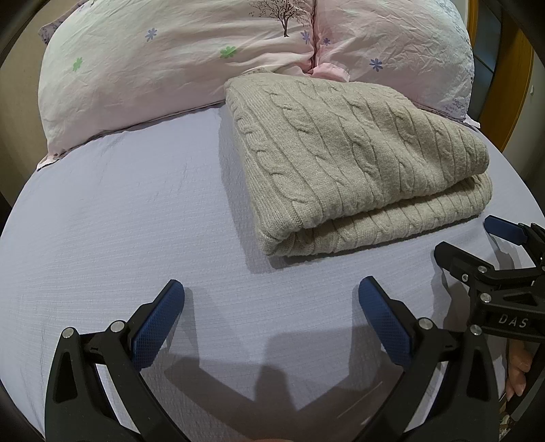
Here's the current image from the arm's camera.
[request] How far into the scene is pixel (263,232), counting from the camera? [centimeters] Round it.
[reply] 11cm
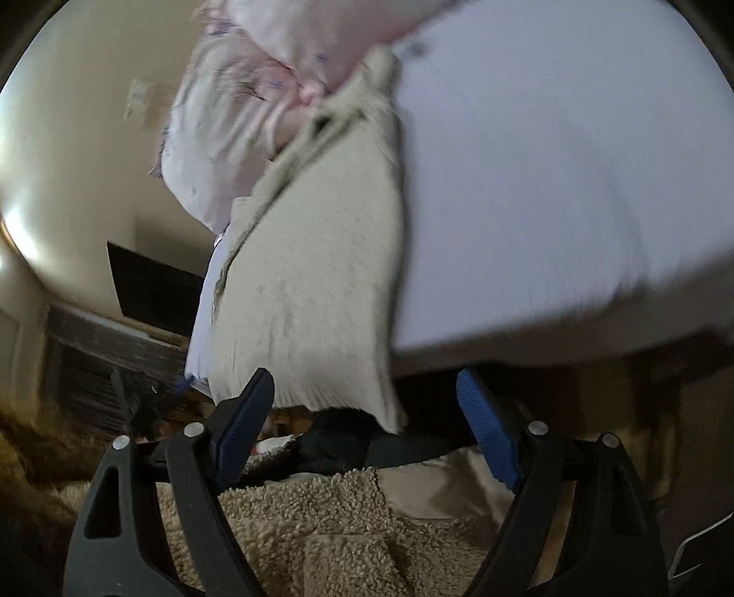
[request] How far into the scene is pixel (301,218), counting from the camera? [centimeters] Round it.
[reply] 24cm
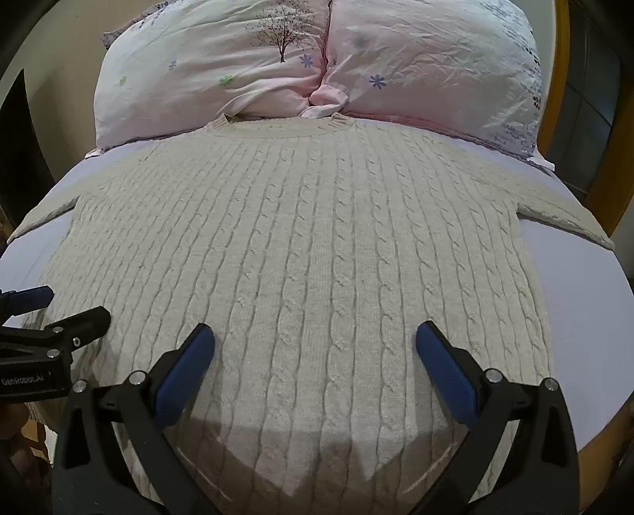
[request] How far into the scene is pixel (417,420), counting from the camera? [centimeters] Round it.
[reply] 9cm
